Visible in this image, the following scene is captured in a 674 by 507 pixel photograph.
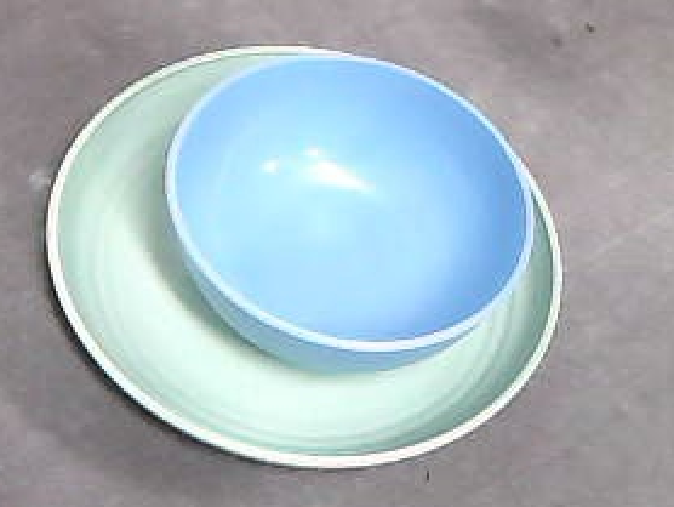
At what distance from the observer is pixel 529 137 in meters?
0.512

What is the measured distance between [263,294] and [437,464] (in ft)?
0.302

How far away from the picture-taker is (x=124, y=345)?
1.320ft

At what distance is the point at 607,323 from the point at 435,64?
0.512ft

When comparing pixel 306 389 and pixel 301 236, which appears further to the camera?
pixel 301 236

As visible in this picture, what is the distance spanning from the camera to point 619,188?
0.503 metres

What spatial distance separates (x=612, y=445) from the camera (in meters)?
0.425

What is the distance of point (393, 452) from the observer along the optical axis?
1.284 feet

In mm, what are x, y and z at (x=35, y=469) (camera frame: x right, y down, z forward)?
(-103, 74, 383)

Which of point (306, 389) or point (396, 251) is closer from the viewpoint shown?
point (306, 389)

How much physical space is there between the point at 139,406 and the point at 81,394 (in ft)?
0.069

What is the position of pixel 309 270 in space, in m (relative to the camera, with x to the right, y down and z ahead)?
(-0.011, 0.007, 0.435)

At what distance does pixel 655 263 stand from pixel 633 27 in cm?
15.2

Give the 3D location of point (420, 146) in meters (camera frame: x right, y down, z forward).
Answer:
(0.035, -0.045, 0.456)

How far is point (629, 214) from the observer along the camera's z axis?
49.4 cm

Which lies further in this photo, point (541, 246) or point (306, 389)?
point (541, 246)

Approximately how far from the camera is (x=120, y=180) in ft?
1.464

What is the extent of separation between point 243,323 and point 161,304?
0.042 metres

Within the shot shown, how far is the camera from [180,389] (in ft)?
1.309

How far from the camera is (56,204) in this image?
0.416m

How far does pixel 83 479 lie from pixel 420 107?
0.197 meters
